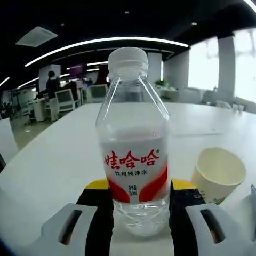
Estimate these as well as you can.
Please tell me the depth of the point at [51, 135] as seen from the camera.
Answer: Close to 0.356 metres.
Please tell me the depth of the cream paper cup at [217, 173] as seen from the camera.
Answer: Close to 0.109 metres.
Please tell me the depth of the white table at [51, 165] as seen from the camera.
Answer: Close to 0.207 metres.
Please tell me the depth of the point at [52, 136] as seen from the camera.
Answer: Close to 0.344 metres.
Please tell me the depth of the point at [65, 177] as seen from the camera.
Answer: Close to 0.179 metres.
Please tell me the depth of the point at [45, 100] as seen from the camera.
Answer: Close to 2.837 metres.
